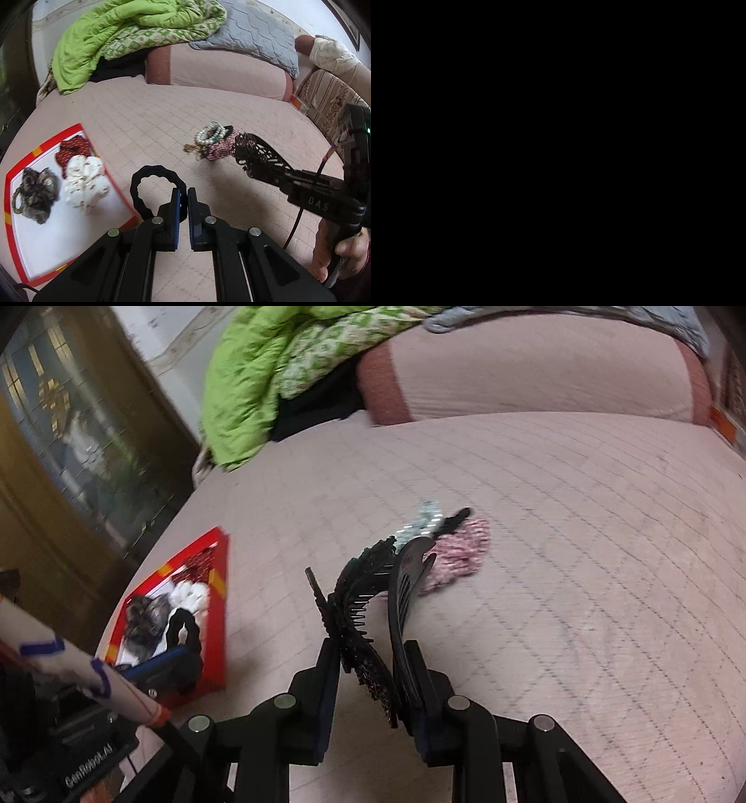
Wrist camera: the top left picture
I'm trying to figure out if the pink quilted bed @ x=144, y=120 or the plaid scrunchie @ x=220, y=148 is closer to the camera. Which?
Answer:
The plaid scrunchie
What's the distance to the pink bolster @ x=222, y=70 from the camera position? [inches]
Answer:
Approx. 20.3 inches
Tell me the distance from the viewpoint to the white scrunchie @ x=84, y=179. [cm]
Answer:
Approx. 17.3 centimeters
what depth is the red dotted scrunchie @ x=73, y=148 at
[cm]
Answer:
Approx. 20.2 centimeters
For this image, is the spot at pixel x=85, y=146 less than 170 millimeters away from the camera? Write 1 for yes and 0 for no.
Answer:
0
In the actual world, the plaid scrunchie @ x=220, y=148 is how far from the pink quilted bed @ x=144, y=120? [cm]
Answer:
Approx. 19.6 centimeters
